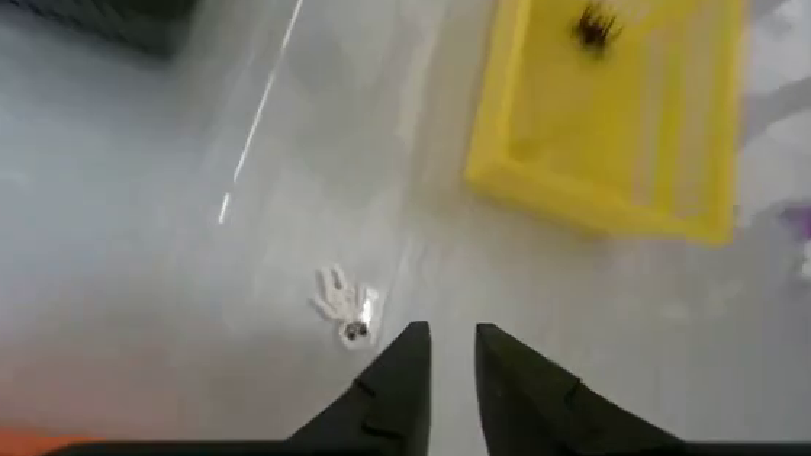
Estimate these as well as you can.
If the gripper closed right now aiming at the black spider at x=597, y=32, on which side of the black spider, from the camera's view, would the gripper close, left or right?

left

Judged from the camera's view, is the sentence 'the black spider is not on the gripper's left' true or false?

true

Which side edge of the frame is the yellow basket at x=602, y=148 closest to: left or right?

right

